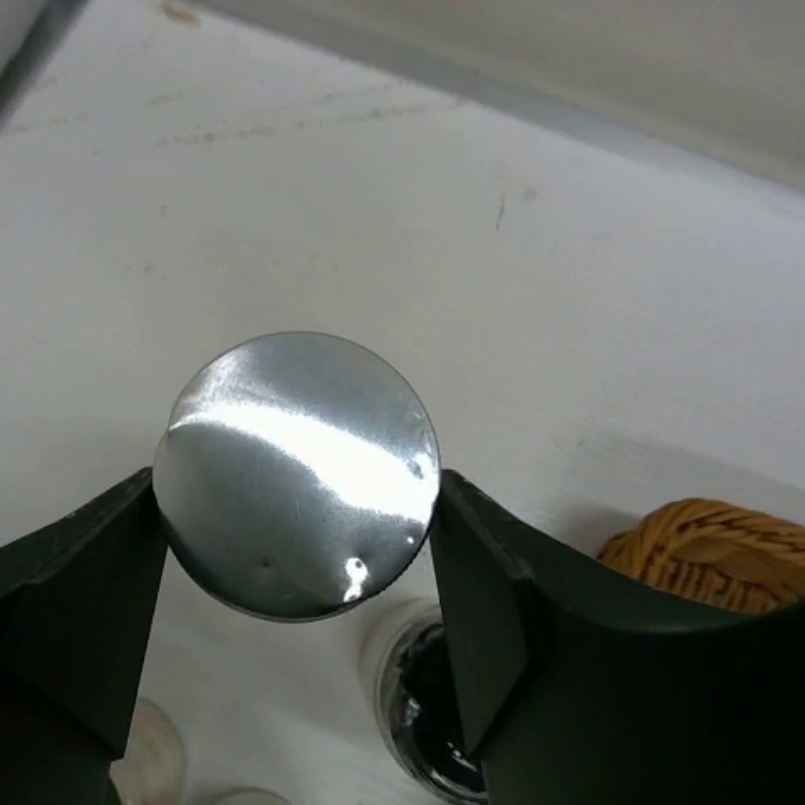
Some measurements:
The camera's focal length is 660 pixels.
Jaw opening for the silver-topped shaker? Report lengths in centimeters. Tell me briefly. I'd estimate 5.6 cm.
